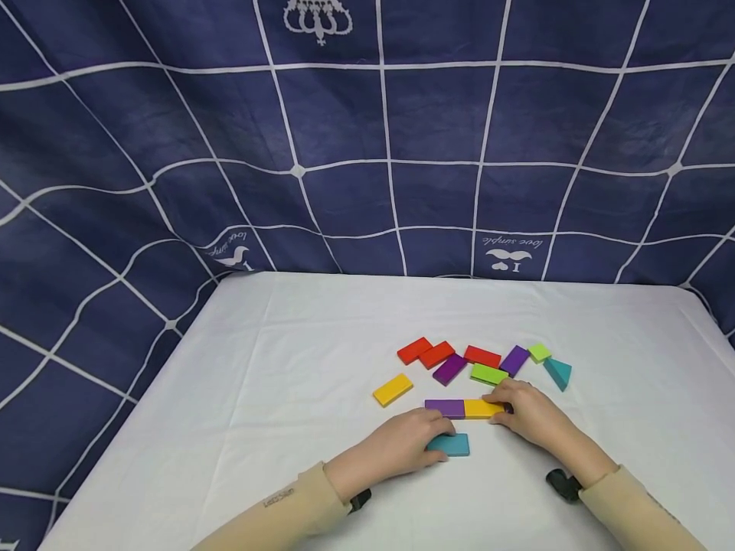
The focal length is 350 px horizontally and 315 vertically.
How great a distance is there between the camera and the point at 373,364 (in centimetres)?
61.3

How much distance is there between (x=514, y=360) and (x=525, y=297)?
16.9cm

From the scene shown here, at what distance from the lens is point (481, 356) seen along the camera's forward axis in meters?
0.588

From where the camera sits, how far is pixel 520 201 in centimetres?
58.8

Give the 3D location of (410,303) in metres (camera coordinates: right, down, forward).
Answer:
(0.087, 0.062, 0.704)

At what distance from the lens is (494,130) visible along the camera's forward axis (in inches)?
20.03

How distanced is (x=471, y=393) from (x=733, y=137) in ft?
1.861

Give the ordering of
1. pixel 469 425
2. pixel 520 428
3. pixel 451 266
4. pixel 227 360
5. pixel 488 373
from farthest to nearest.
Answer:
pixel 451 266
pixel 227 360
pixel 488 373
pixel 469 425
pixel 520 428

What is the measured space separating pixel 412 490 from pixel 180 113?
69.6 centimetres

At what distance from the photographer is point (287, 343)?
2.213 feet

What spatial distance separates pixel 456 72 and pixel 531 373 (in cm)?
51.8

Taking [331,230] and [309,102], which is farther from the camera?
[331,230]

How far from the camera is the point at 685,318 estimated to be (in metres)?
0.594

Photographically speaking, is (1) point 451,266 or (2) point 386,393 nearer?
(2) point 386,393

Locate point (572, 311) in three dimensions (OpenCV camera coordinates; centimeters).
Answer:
(39.7, 7.8, 63.4)

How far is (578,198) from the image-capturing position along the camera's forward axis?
21.56 inches

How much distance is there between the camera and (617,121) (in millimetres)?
429

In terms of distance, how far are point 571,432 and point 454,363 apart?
21.8 centimetres

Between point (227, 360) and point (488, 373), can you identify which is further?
point (227, 360)

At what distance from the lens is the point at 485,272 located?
749mm

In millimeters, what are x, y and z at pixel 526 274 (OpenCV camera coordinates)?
(340, -2, 716)

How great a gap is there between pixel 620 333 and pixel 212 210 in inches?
31.14

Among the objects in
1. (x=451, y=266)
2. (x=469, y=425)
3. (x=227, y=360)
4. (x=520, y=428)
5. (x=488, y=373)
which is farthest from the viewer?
(x=451, y=266)
